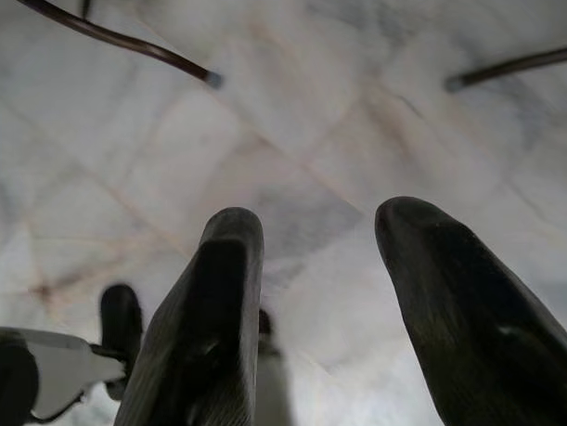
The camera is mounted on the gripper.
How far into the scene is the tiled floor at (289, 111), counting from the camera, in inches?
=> 27.1
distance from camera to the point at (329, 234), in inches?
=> 26.0
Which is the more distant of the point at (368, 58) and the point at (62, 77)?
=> point at (62, 77)
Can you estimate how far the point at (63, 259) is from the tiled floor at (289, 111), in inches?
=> 19.9
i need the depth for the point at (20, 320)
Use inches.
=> 27.2
